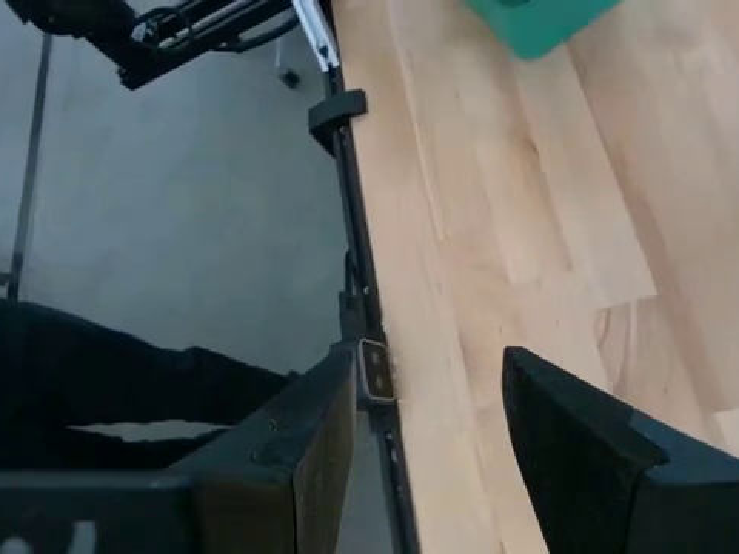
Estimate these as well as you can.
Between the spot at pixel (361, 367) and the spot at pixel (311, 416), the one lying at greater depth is the spot at pixel (361, 367).
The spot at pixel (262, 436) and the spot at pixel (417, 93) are 434mm apart.
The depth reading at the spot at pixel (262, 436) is 66mm.
